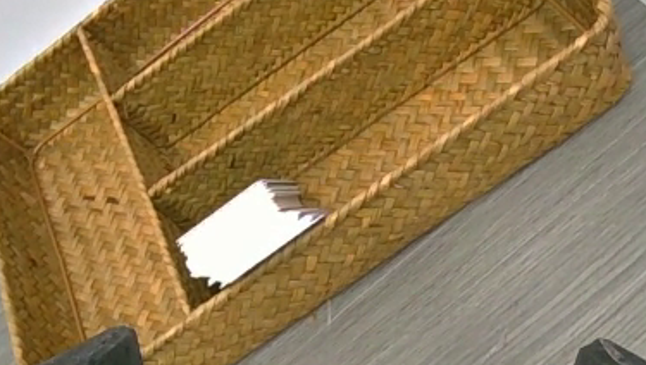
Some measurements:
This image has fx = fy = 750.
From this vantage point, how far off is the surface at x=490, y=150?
0.370 meters
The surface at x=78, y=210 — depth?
0.526 meters
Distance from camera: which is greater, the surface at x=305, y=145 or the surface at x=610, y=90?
the surface at x=305, y=145
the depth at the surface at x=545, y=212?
0.379 meters
